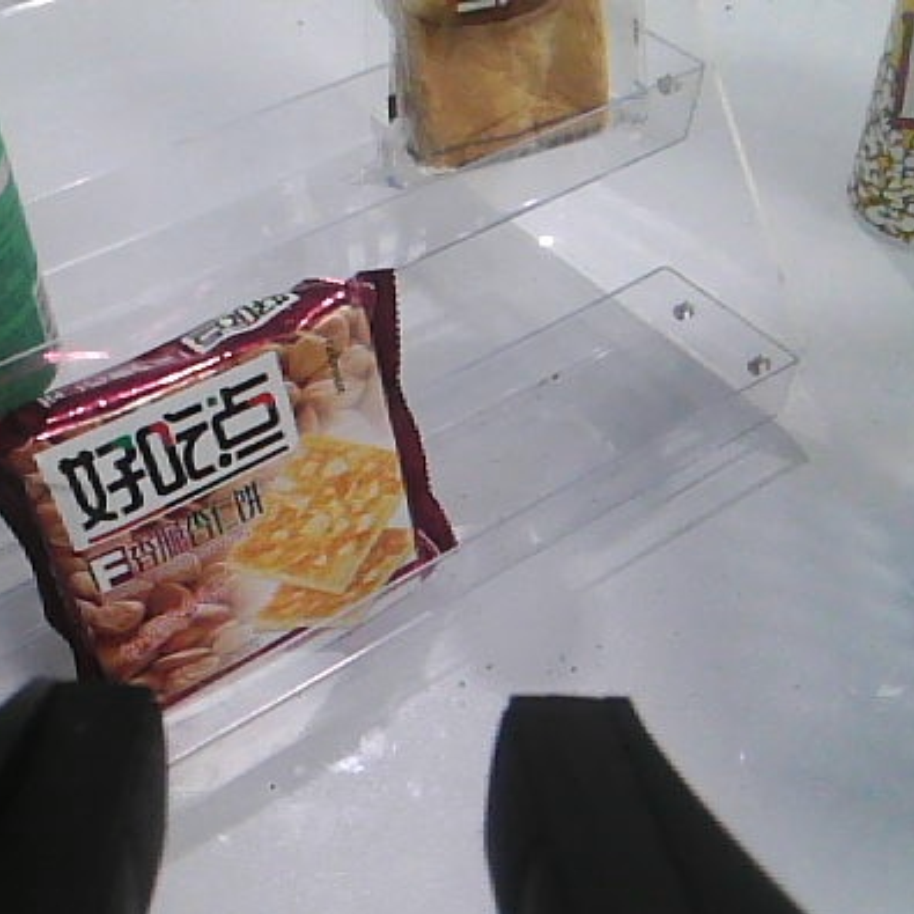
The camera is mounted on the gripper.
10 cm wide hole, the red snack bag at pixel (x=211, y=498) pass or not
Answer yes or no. No
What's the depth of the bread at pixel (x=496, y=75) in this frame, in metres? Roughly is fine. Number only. 0.41
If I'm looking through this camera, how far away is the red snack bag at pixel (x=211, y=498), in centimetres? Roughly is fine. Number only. 36
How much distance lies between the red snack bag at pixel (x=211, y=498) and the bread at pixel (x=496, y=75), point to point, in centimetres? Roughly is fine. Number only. 19
